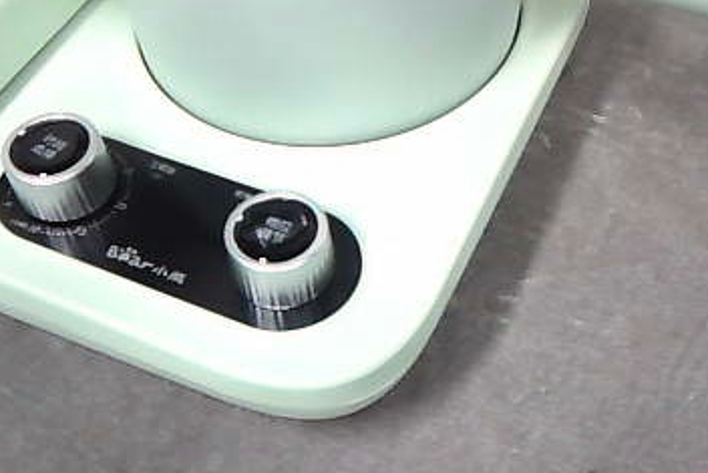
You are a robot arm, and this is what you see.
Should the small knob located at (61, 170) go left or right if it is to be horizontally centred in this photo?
Right.
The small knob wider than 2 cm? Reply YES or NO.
YES.
